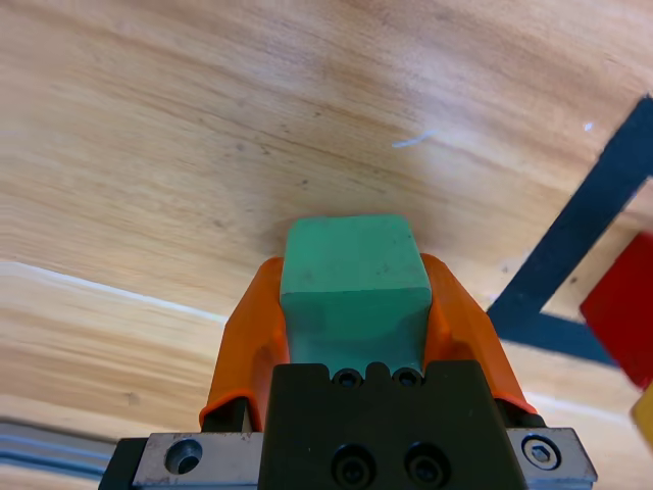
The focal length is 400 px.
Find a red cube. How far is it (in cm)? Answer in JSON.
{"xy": [622, 307], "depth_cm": 14.3}
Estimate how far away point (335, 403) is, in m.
0.073
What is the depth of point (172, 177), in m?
0.136
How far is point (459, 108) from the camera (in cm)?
12.2
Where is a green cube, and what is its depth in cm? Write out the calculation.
Position in the image: (352, 291)
Edge pixels: (280, 297), (430, 292)
Apparent size = sqrt((430 - 280)^2 + (297 - 292)^2) = 150 px
Actual size: about 4.0 cm
Depth = focal length * actual size / apparent size = 400 * 4.0 / 150 = 10.7 cm
